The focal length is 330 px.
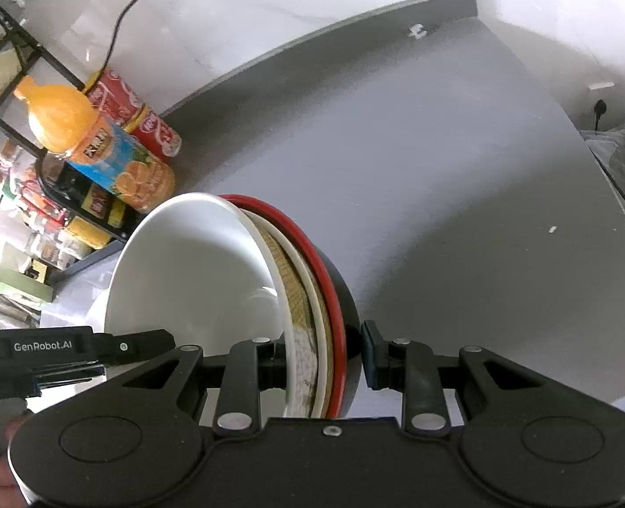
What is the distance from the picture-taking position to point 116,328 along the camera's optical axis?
0.165 meters

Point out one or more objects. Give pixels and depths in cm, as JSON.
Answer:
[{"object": "orange juice bottle", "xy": [102, 150], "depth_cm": 34.4}, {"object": "white bowl", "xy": [190, 274], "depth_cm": 18.7}]

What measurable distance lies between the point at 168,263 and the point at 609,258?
1.081 ft

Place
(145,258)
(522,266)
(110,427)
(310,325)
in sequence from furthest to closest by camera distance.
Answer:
1. (522,266)
2. (145,258)
3. (310,325)
4. (110,427)

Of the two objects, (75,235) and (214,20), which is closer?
(214,20)

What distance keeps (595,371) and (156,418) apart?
27.5 cm

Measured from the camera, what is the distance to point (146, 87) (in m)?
0.446

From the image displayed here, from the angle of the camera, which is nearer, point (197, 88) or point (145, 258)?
point (145, 258)

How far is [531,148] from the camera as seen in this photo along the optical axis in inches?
10.02

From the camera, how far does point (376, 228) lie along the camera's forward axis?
0.971 ft

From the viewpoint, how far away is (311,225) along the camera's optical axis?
0.328 metres

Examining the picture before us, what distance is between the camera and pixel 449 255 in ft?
0.843

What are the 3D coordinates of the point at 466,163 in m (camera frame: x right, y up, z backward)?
(0.146, 0.086, -0.280)

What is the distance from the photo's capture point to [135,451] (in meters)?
0.045

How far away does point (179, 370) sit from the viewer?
77 millimetres

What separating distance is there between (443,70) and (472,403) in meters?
0.397

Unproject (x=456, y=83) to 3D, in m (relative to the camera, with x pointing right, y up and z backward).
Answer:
(0.166, 0.201, -0.321)

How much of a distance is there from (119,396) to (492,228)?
0.277 meters
